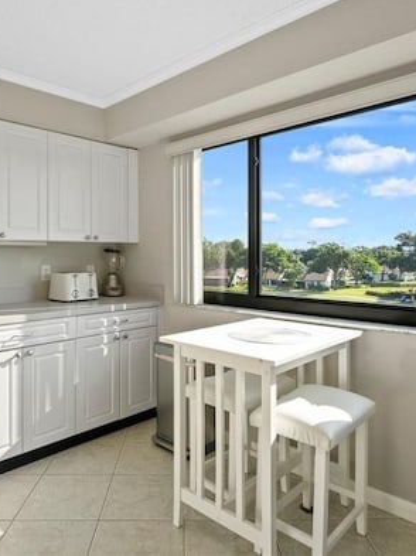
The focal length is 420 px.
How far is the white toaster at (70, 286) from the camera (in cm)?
317.8
